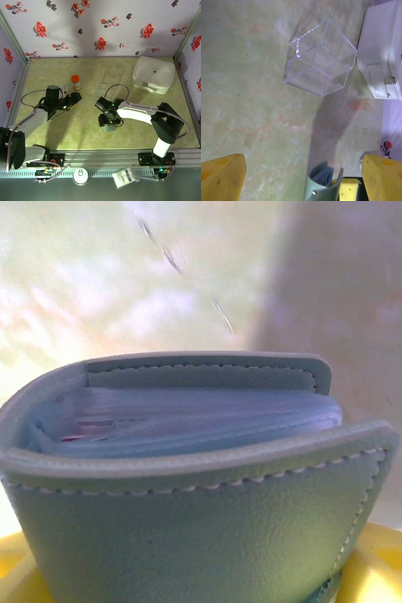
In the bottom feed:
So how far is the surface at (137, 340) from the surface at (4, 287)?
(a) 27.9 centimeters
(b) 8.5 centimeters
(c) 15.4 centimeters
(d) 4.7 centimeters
(d) 4.7 centimeters
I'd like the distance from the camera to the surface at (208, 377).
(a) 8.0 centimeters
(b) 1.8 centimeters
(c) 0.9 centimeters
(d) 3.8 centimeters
(a) 8.0 centimeters
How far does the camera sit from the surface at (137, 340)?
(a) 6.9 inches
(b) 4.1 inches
(b) 4.1 inches
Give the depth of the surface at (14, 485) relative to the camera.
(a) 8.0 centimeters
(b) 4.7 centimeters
(b) 4.7 centimeters
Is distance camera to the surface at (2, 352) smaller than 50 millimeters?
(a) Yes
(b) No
(b) No
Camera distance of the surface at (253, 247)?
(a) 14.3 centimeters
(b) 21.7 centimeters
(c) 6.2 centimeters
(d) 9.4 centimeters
(d) 9.4 centimeters
